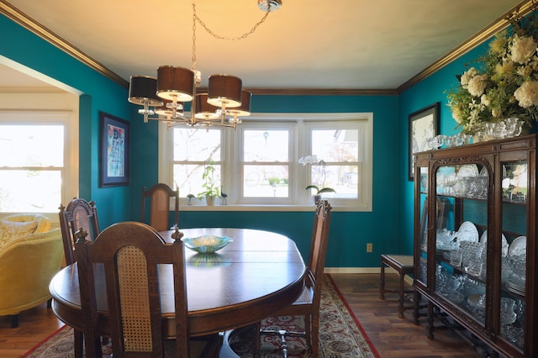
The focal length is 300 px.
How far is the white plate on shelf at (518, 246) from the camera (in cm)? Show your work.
Opposite edges: (519, 236), (519, 255)
Real size: about 10.9 cm
Size in pixels = 255 - 236 = 19 px
Depth = focal length * real size / size in pixels = 300 * 10.9 / 19 = 172.1 cm
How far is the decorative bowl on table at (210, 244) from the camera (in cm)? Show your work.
Opposite edges: (182, 241), (232, 241)
Real size: about 34.5 cm
Size in pixels = 232 - 182 = 50 px
Depth = focal length * real size / size in pixels = 300 * 34.5 / 50 = 207.0 cm
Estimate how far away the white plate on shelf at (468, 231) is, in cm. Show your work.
Opposite edges: (456, 233), (478, 233)
Real size: about 16.2 cm
Size in pixels = 478 - 456 = 22 px
Depth = focal length * real size / size in pixels = 300 * 16.2 / 22 = 220.9 cm
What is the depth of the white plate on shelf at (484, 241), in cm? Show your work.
Opposite edges: (483, 232), (508, 247)
Real size: about 16.9 cm
Size in pixels = sqrt((508 - 483)^2 + (247 - 232)^2) = 29 px
Depth = focal length * real size / size in pixels = 300 * 16.9 / 29 = 174.8 cm
